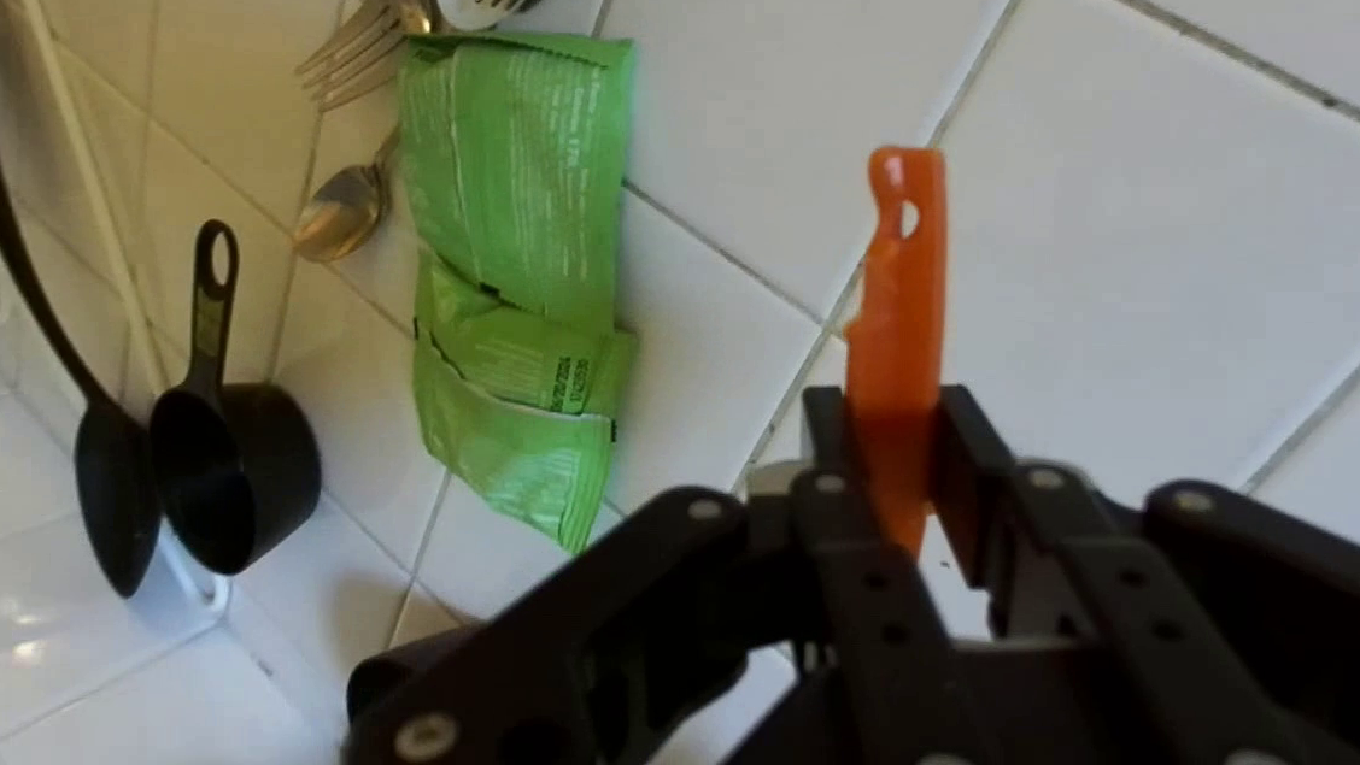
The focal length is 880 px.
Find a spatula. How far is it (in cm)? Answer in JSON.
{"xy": [901, 333], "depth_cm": 15.7}
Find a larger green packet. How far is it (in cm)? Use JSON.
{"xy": [516, 162], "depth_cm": 28.8}
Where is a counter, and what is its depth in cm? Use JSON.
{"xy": [1160, 200], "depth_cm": 21.3}
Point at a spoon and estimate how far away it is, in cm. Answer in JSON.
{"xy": [340, 215], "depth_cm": 35.5}
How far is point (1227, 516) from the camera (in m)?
0.116
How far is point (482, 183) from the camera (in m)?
0.296
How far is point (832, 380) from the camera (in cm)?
27.2
